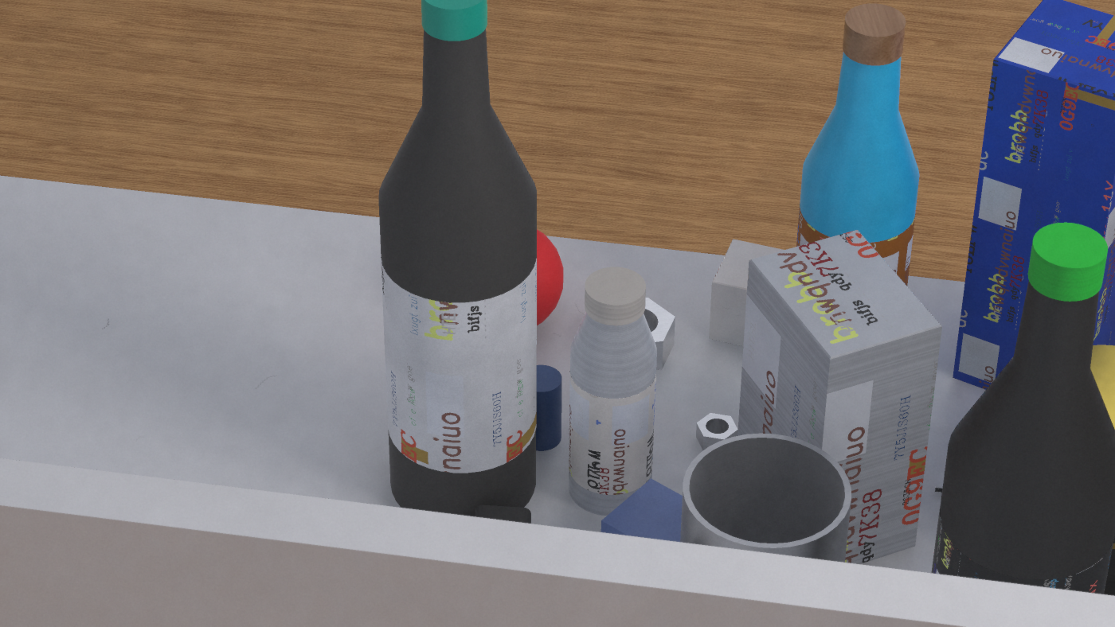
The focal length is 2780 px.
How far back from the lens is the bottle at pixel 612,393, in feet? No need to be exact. Roughly 5 ft.
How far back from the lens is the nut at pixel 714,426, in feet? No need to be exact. Roughly 5 ft.
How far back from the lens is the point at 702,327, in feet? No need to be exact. Roughly 5 ft.
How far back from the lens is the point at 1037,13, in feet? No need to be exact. Roughly 5 ft.
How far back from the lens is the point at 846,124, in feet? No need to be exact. Roughly 5 ft.
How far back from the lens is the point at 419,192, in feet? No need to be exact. Roughly 4 ft.
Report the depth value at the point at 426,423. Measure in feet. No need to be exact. I'd say 5 ft.
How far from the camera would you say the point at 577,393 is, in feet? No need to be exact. Depth: 5 ft.
